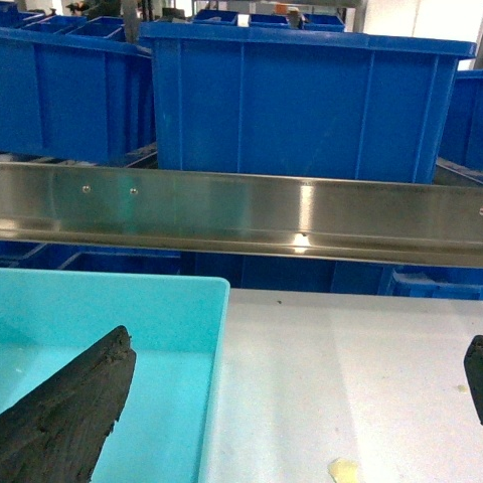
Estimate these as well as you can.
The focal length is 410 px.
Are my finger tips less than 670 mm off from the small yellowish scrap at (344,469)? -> Yep.
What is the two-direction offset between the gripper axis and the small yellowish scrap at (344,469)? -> 63 mm to the right; 277 mm down.
